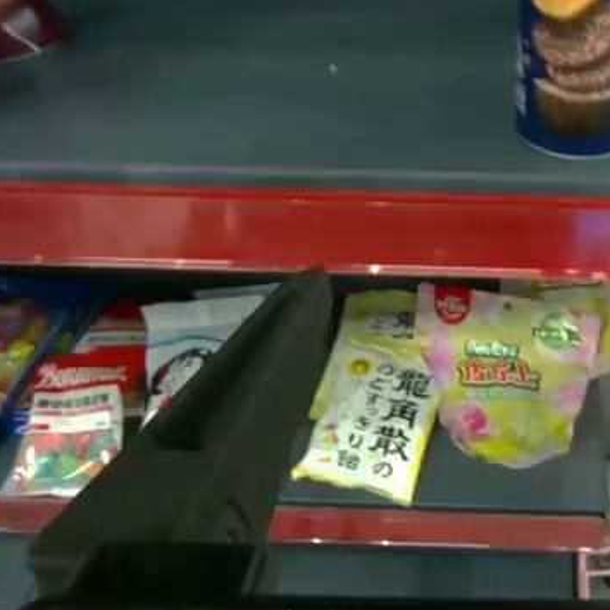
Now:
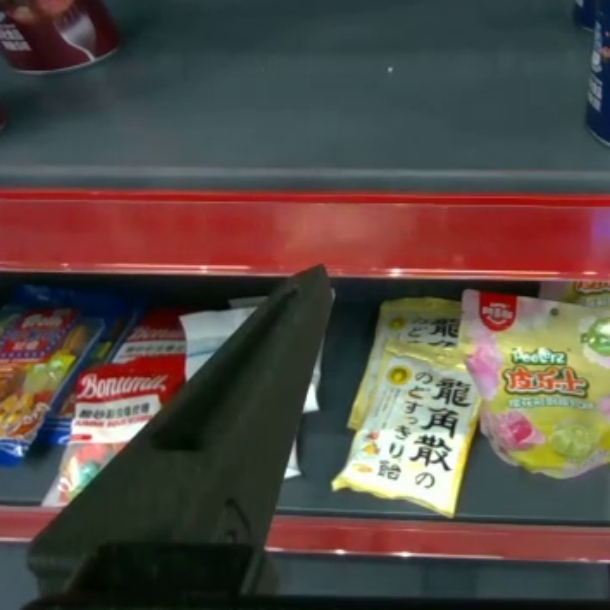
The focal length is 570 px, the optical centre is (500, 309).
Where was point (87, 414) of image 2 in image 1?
[44, 404]
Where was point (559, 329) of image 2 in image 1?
[511, 323]
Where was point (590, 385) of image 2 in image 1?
[541, 377]
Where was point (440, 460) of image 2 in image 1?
[398, 450]
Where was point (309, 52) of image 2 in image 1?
[256, 49]
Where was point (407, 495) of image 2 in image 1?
[365, 484]
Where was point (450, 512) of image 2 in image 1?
[407, 501]
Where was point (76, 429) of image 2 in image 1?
[34, 419]
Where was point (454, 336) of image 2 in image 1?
[413, 329]
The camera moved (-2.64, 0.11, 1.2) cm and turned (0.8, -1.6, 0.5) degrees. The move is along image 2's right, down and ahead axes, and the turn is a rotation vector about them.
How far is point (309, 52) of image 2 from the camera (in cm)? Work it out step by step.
Match in image 1: (256, 49)
Lens distortion: small
Without the rotation = (256, 49) rotated by (-0.8, 1.6, -0.5) degrees = (274, 63)
Shift in x = 274 - 309 = -35 px
Pixels from centre = 274 - 500 = -226 px
Depth = (focal length · move right - pixels from centre · move ahead) / shift = (570 · (-2.64) - (-226) · 1.2) / (-35) = (-1504.8 - (-271.2)) / (-35) = -1233.6 / (-35) = 35.2 cm
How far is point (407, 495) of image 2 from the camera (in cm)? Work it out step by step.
Match in image 1: (365, 484)
Lens distortion: small
Without the rotation = (365, 484) rotated by (-0.8, 1.6, -0.5) degrees = (383, 493)
Shift in x = 383 - 407 = -24 px
Pixels from centre = 383 - 500 = -117 px
Depth = (focal length · move right - pixels from centre · move ahead) / shift = (570 · (-2.64) - (-117) · 1.2) / (-24) = (-1504.8 - (-140.4)) / (-24) = -1364.4 / (-24) = 56.9 cm
